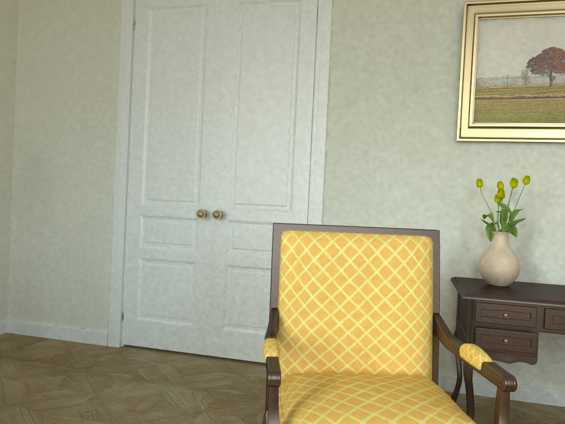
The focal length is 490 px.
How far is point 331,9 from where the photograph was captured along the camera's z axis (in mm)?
3334

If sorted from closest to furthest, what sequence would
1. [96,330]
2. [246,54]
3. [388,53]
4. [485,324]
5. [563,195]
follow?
[485,324], [563,195], [388,53], [246,54], [96,330]

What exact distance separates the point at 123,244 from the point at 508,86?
291 centimetres

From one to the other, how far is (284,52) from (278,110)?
1.33 feet

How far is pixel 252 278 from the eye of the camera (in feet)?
11.5

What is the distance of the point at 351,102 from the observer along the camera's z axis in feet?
10.9

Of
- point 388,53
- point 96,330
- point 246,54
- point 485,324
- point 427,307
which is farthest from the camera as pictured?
point 96,330

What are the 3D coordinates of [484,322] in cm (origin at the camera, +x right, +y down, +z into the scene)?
(98, 54, 238)

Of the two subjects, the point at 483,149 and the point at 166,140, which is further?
the point at 166,140

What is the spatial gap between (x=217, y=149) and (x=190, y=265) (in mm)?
882

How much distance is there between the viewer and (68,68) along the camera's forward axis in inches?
153

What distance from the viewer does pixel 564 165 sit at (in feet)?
9.86

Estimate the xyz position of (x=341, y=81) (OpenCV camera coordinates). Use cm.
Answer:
(40, -89, 334)

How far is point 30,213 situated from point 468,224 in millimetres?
3344

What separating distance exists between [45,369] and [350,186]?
2363mm

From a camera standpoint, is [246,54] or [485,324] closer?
[485,324]

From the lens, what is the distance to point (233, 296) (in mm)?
3557

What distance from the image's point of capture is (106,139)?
379 centimetres

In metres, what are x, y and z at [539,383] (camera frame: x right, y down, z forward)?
(1.60, 1.07, 3.05)

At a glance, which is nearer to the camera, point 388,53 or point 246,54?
point 388,53

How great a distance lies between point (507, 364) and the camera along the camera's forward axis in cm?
309

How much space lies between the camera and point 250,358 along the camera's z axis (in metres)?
3.52

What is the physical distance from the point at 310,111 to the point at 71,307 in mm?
2415
